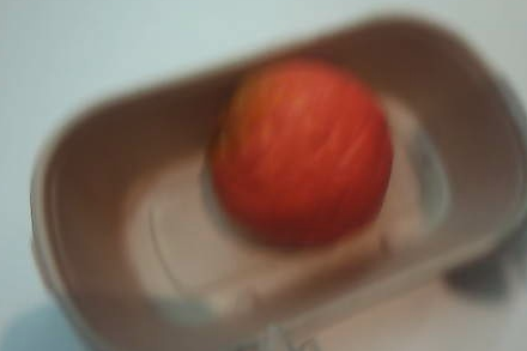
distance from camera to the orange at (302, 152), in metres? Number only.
0.18
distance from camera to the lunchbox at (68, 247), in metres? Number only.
0.20
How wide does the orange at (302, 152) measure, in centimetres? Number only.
7
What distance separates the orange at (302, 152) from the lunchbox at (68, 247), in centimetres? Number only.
9
